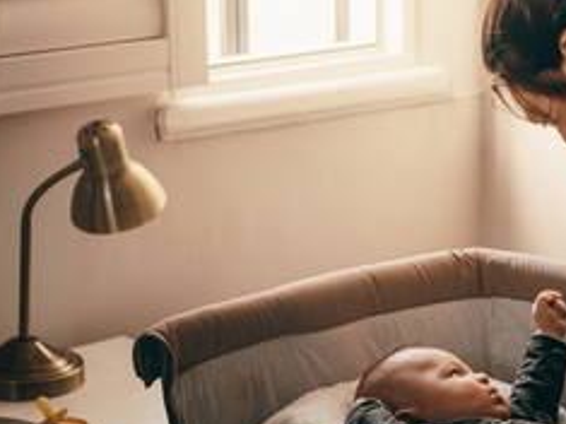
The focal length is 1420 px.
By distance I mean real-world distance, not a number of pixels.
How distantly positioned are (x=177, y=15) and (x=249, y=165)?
34 centimetres

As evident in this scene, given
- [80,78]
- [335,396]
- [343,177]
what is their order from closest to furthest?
1. [335,396]
2. [80,78]
3. [343,177]

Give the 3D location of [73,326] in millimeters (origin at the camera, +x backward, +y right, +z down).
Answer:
(-2521, -354, 196)

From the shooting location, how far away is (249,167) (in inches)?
105

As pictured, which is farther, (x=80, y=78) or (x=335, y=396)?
(x=80, y=78)

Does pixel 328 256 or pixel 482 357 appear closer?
pixel 482 357

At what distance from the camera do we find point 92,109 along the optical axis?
246 centimetres

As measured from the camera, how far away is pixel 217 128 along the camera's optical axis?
2.58 metres

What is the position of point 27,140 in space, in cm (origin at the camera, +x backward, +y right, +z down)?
(-240, -41, -12)

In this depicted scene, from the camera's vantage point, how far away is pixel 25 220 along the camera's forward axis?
2210 mm

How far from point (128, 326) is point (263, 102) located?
0.47 metres

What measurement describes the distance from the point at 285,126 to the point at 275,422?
3.22ft

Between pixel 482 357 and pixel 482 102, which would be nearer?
pixel 482 357

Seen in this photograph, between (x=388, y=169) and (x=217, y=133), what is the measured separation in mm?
425

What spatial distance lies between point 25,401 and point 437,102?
43.3 inches

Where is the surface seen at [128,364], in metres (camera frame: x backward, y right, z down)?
(-2.36, -0.25, 0.25)

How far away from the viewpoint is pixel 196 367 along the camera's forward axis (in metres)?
1.78

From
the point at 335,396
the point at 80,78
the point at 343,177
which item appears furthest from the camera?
the point at 343,177

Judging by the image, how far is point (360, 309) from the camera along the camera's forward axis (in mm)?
1966

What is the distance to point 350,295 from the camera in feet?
6.40

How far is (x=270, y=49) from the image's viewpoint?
2.84 metres

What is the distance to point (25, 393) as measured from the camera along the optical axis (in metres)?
2.20

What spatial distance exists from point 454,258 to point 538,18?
0.72 meters
